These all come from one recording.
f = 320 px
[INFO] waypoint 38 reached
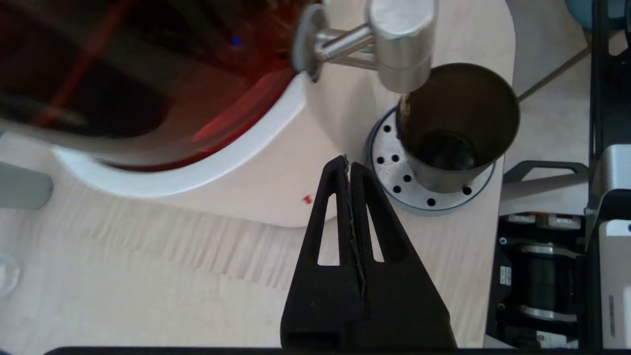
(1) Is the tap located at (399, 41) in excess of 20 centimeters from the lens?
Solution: No
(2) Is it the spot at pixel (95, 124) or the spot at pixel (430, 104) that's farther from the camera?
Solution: The spot at pixel (430, 104)
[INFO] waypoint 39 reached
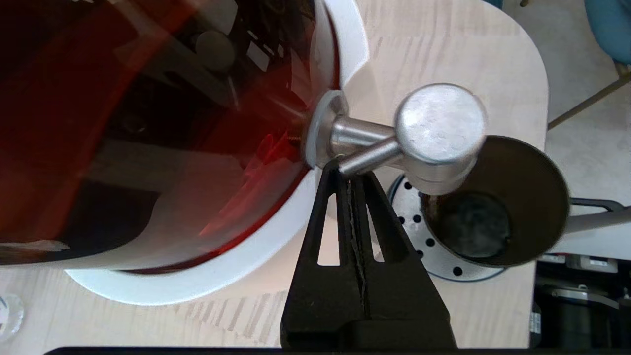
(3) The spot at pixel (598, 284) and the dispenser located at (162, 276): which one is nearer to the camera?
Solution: The dispenser located at (162, 276)
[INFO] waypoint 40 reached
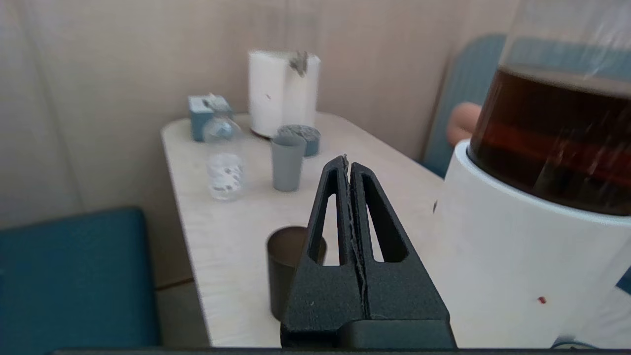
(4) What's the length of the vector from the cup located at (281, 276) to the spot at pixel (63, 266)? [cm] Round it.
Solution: ~81 centimeters
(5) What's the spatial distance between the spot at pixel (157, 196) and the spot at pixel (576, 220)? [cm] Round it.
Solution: ~121 centimeters
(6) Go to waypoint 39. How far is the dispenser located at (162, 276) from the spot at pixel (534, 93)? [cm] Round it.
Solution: ~39 centimeters
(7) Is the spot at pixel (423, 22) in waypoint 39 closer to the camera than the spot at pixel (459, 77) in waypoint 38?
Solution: No
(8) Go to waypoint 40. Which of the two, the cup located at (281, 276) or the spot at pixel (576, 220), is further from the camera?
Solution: The cup located at (281, 276)
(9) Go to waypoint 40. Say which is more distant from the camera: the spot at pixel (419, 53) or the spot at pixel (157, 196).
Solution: The spot at pixel (419, 53)
